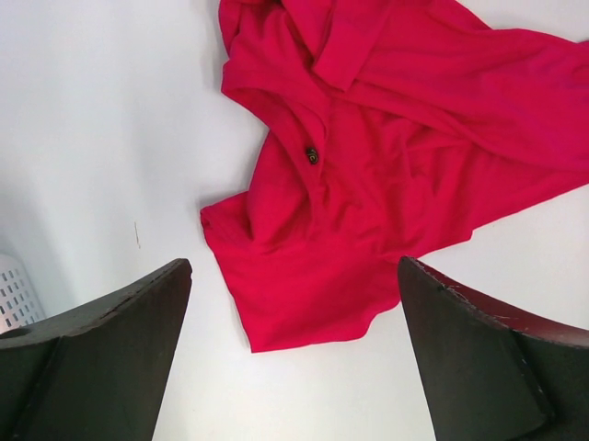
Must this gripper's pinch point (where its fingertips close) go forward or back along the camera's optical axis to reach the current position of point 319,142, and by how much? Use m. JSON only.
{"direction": "forward", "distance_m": 0.190}

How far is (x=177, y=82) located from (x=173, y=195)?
4.15 inches

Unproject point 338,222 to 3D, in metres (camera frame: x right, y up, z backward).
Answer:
(0.041, 0.001, -0.366)

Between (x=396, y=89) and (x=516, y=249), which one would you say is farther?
(x=516, y=249)

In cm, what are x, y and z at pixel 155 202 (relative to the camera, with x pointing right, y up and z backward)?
(-13.6, 2.0, -34.2)

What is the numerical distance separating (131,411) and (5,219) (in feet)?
1.053

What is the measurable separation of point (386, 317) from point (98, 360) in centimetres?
35.2

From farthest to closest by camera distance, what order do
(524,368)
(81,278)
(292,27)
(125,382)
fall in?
(81,278) > (292,27) > (125,382) > (524,368)

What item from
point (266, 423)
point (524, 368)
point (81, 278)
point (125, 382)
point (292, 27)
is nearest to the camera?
point (524, 368)

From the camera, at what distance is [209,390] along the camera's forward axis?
37.1 centimetres

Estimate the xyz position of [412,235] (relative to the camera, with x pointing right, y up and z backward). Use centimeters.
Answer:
(12.0, -1.3, -37.5)

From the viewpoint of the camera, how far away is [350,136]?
1.170 feet

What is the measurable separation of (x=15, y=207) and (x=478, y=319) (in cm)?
38.5

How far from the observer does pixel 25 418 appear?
0.206ft

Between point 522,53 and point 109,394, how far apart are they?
1.513 ft

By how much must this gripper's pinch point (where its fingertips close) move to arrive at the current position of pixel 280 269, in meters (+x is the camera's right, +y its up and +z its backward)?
(-0.016, -0.029, -0.213)

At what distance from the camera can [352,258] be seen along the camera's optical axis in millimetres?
375

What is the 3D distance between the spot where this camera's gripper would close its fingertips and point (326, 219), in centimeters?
21.8

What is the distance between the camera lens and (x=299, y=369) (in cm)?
38.5

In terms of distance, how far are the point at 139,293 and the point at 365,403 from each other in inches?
14.62

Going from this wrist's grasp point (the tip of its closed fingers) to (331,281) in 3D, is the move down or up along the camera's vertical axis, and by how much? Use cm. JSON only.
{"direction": "down", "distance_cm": 4.3}

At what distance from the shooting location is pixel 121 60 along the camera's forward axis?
323mm

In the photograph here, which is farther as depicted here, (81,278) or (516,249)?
(516,249)

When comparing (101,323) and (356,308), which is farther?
(356,308)

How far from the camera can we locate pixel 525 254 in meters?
0.414

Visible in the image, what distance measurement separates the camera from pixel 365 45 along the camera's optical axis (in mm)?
338

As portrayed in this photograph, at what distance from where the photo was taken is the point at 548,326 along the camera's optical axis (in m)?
0.078
